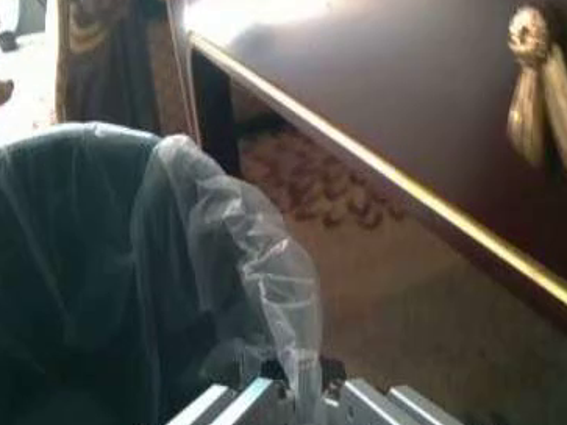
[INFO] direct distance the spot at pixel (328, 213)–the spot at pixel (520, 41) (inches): 30.6
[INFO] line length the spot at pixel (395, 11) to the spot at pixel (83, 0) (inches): 34.9
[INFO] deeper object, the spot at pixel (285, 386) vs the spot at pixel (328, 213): spot at pixel (328, 213)
